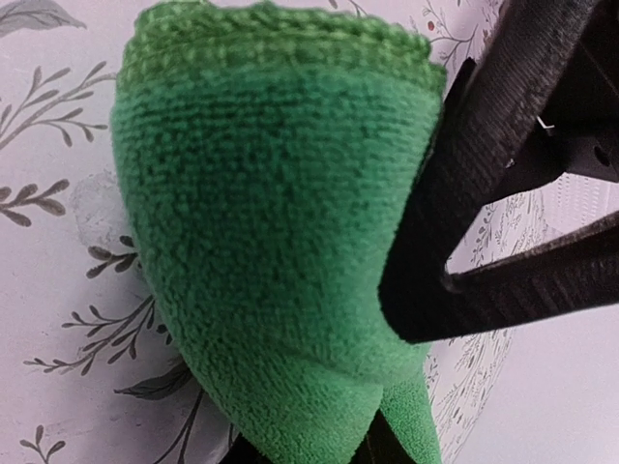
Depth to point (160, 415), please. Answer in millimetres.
85 millimetres.
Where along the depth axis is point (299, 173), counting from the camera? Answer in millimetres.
43 millimetres.
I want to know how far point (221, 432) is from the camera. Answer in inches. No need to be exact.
4 inches.
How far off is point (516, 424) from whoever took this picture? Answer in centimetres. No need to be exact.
39 centimetres.
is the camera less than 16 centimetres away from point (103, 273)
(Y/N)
Y.
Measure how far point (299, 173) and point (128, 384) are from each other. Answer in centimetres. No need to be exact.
8 centimetres.
